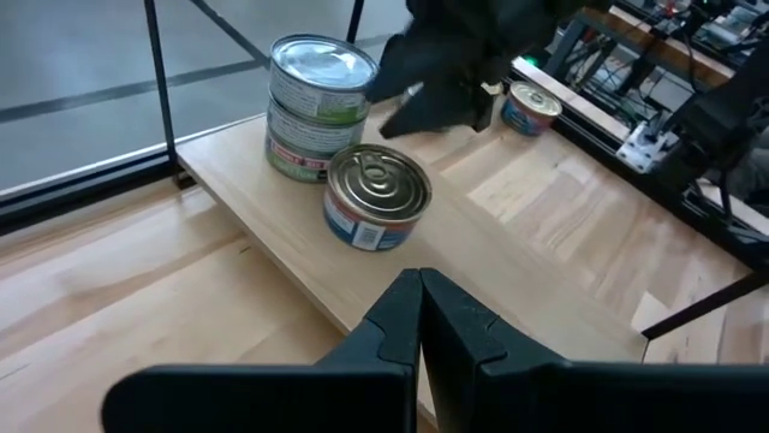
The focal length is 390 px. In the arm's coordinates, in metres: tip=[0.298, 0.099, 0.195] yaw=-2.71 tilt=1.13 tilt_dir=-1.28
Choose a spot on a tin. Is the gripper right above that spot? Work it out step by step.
Tin: pixel (377, 196)
Where the gripper would land: below the picture
Gap right in the picture ≈ 0.014 m
Gap up in the picture ≈ 0.158 m
Picture right, in the arm's axes = (cos(yaw), sin(yaw)) = (cos(-2.71), sin(-2.71)) = (-0.908, -0.418)
Picture up, in the arm's axes = (-sin(yaw), cos(yaw)) = (0.418, -0.908)
Move = gap right · picture right + gap up · picture up = 0.014 · (-0.908, -0.418) + 0.158 · (0.418, -0.908) = (0.053, -0.149) m
Target = tip + move = (0.298, 0.099) + (0.053, -0.149) = (0.351, -0.050) m
Length of the move = √(0.053² + (-0.149)²) = 0.158 m
Lined up (within 0.02 m)? 0.158 ≥ 0.02, so no
